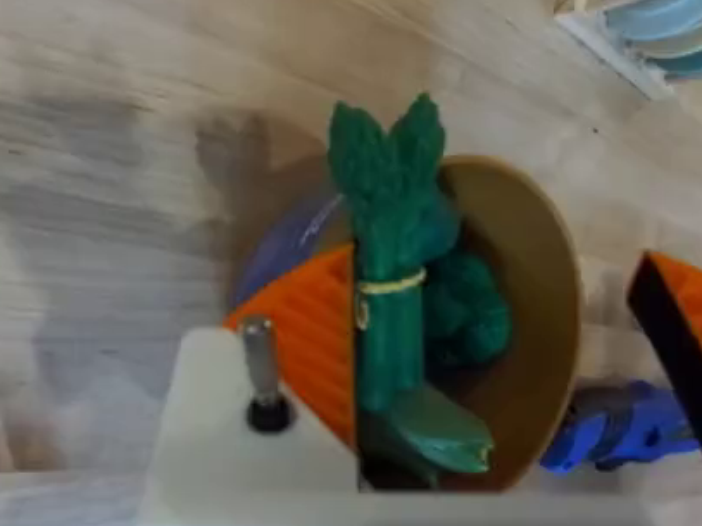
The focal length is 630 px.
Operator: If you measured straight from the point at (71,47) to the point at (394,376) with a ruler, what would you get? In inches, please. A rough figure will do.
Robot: 7
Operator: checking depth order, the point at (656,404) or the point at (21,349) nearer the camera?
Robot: point at (21,349)
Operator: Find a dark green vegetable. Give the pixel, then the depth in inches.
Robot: (395,290), 8 in
